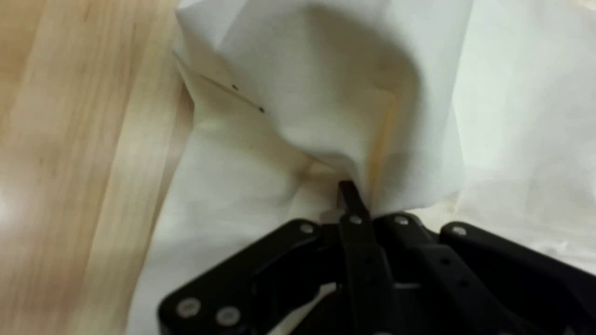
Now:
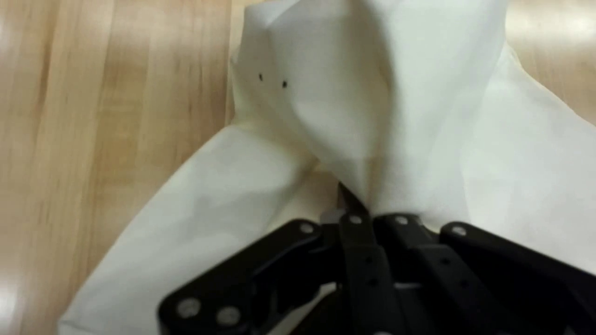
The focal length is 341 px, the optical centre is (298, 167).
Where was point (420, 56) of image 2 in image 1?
out of view
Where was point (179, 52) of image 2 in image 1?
out of view
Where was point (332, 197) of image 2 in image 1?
moved
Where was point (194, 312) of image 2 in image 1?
on the gripper
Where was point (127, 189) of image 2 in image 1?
out of view
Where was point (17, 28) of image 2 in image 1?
out of view
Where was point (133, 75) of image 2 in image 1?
out of view
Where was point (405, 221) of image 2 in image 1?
on the gripper
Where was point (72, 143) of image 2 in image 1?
out of view
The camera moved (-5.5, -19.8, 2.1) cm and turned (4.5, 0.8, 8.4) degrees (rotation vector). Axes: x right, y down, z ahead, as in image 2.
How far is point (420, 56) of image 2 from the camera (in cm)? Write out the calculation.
Match in image 1: out of view, so can't triangulate
Depth ≈ 13.8 cm
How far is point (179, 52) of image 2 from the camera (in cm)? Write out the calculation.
Match in image 1: out of view, so can't triangulate
Depth ≈ 24.9 cm
